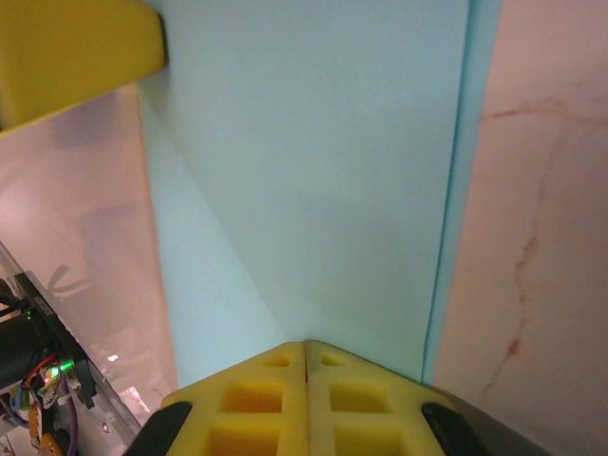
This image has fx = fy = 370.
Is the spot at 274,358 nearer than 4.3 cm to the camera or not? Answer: No.
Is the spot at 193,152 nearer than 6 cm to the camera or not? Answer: No.
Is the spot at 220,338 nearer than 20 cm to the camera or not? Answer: Yes.
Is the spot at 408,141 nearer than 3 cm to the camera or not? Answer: No.
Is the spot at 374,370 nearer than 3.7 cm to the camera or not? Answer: No.
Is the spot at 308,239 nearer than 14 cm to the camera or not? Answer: Yes.
